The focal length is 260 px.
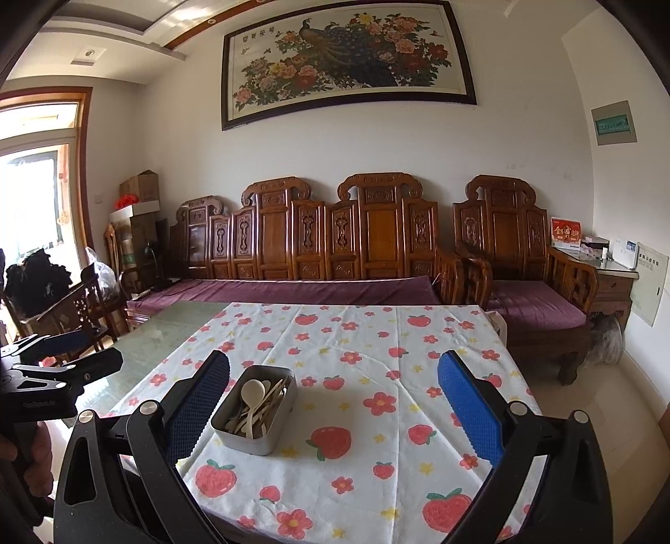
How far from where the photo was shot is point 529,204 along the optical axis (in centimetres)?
125.2

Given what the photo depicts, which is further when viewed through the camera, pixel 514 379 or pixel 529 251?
pixel 529 251

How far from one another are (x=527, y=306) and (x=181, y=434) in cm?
130.9

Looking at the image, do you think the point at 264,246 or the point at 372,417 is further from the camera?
the point at 264,246

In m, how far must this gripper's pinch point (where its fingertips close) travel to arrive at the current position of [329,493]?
0.343

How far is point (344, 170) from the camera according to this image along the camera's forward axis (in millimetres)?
1536

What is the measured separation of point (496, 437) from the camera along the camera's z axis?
0.198 feet

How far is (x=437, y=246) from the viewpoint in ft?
4.570

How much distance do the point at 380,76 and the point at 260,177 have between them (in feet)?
3.552

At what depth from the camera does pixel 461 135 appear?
1.289 meters

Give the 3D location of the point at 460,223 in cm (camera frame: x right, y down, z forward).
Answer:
(77.2, -35.8, 140.9)

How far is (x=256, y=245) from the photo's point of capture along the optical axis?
1726mm

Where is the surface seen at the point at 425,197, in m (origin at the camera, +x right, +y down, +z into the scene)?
(0.574, -0.531, 1.475)

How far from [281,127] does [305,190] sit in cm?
50.6

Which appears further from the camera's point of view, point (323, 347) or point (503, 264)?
point (503, 264)

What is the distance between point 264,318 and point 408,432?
25.97 inches

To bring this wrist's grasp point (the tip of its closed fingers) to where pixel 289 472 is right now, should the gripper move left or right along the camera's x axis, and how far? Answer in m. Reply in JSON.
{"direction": "left", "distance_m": 0.076}

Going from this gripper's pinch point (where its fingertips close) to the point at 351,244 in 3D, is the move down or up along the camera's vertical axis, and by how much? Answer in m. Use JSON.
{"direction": "up", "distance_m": 0.269}

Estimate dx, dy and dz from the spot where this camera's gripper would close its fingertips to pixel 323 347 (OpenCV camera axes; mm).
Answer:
(-28, 148, 589)

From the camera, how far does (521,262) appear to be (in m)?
1.309

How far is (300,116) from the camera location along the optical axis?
4.832ft

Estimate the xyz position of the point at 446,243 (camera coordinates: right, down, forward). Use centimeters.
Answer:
(72.0, -24.7, 152.2)

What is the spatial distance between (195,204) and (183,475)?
1.978m

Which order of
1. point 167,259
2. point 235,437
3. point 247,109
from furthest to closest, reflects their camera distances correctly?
point 167,259, point 247,109, point 235,437

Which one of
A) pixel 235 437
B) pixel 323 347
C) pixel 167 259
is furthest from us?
pixel 167 259

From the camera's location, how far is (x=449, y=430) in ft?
1.295

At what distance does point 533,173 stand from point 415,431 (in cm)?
175.2
